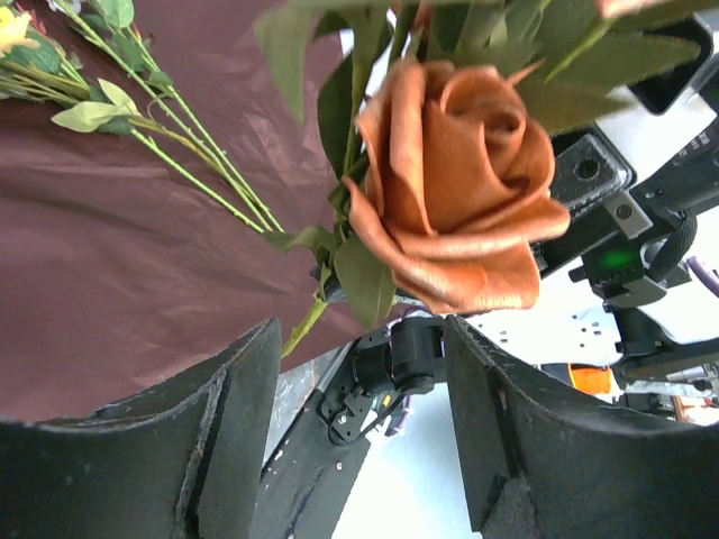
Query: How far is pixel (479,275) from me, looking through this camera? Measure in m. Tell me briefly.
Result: Close to 0.084m.
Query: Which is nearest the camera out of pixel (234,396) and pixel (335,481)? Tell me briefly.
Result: Pixel (234,396).
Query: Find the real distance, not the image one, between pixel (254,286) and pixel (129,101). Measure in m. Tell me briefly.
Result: Best guess: 0.235m.
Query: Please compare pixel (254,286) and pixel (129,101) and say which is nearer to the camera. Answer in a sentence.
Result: It looks like pixel (129,101) is nearer.
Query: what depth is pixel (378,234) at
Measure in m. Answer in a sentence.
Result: I'd estimate 0.081m.
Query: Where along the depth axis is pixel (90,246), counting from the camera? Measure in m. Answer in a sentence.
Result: That's 0.395m.
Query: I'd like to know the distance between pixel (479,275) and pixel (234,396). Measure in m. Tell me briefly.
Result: Around 0.056m.
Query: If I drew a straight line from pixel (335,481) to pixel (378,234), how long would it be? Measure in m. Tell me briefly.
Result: approx 0.510m
